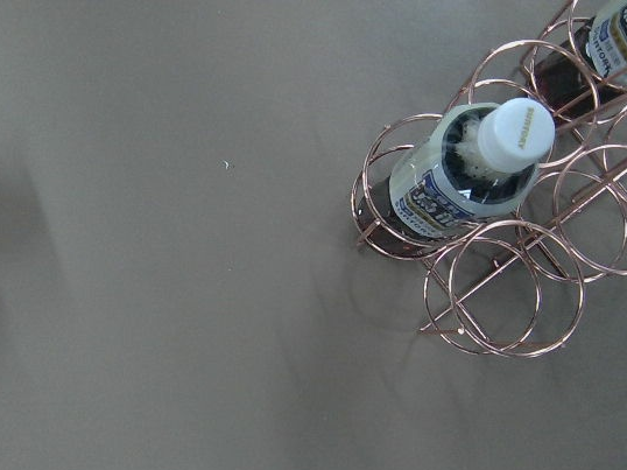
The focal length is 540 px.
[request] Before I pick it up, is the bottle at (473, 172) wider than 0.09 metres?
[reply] Nope
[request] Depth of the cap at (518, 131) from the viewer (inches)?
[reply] 9.7 inches
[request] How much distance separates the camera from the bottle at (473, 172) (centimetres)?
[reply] 27.3 centimetres
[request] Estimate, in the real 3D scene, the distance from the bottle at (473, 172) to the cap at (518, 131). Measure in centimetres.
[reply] 3.2 centimetres
